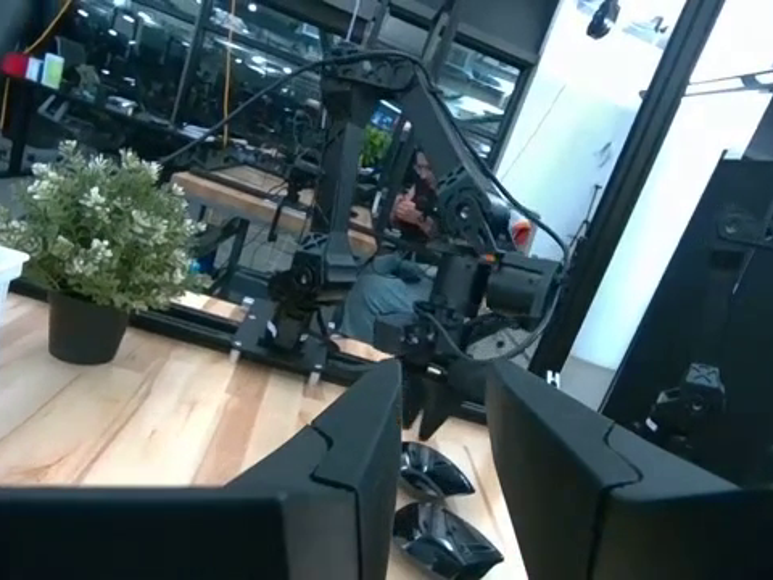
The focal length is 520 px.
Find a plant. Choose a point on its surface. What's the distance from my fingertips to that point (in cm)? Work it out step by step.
Where the fingertips would meet: pixel (448, 387), depth ≈ 11.0 cm
Plant: pixel (103, 231), depth ≈ 48.1 cm
Ahead = object depth - fingertip depth = 48.1 - 11.0 = 37.1 cm
Right of the fingertips ≈ -28.5 cm
Down from the fingertips ≈ -7.9 cm
Total distance = √(ahead² + right² + down²) = √(37.1² + (-28.5)² + (-7.9)²) = 47.4 cm
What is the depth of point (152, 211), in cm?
50.6
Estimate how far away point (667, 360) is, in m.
2.356
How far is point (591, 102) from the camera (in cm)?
338.9
